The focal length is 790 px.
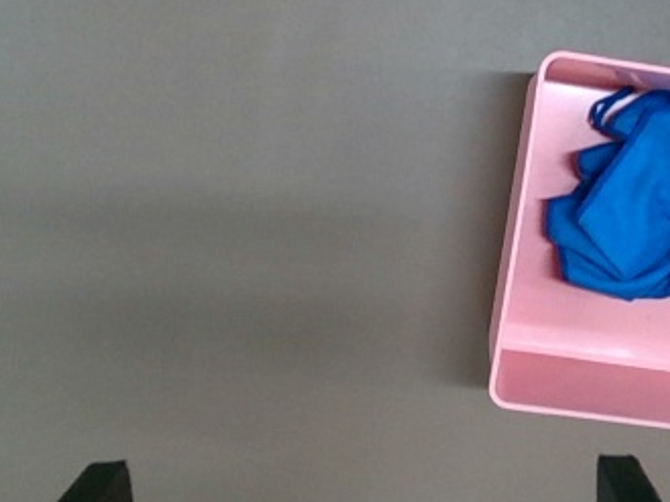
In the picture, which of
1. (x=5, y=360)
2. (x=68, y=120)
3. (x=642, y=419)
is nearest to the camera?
(x=642, y=419)

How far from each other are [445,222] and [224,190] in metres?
0.176

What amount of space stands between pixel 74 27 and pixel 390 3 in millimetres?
246

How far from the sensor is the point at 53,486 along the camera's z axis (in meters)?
0.693

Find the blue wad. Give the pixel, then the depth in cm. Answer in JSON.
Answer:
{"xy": [640, 206], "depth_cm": 55.8}

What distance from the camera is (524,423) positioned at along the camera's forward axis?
643 mm

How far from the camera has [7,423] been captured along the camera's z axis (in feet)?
2.252

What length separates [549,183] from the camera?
0.604 meters

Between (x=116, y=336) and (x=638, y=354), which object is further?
(x=116, y=336)

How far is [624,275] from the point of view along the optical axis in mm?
572

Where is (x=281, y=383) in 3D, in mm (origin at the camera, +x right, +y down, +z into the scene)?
(-42, 106, 657)

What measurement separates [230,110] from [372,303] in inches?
7.45

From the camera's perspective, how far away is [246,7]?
0.602 metres

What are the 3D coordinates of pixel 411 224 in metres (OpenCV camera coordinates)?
(0.061, -0.022, 0.621)

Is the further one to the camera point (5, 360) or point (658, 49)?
point (5, 360)

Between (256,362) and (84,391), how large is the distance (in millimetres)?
144

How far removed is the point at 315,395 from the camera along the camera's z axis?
2.152 feet

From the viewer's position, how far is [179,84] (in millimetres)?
618
